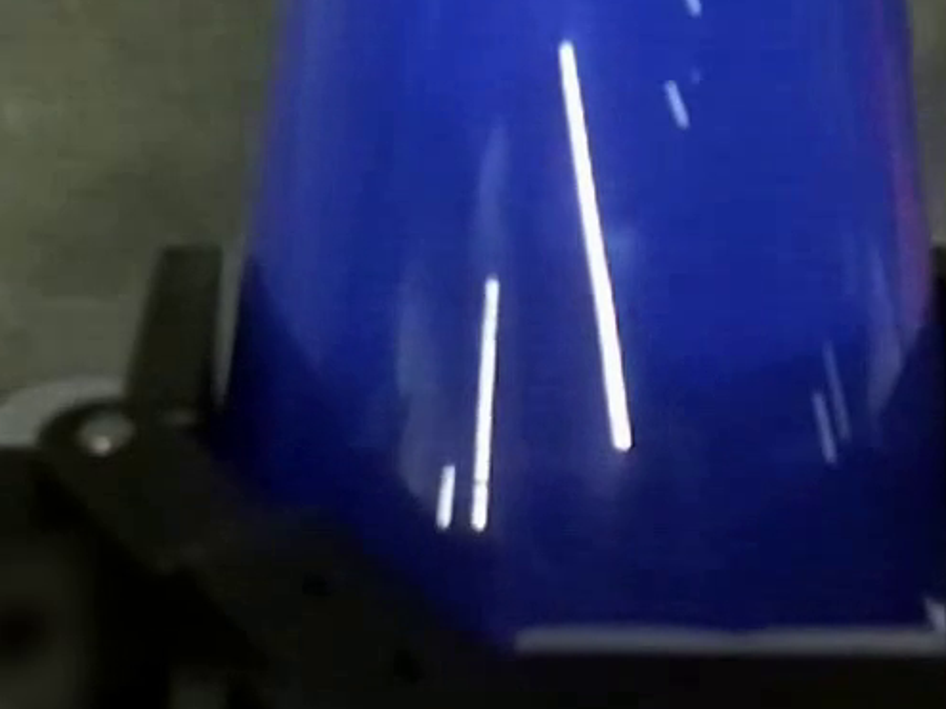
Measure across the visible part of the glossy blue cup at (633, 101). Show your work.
Actual span: about 6.4 cm
Endpoints: (272, 103), (910, 100)
Span in pixels = sqrt((910 - 272)^2 + (103 - 100)^2) = 638 px
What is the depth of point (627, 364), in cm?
12.2
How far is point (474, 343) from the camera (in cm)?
12.5
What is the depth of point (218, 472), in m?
0.11
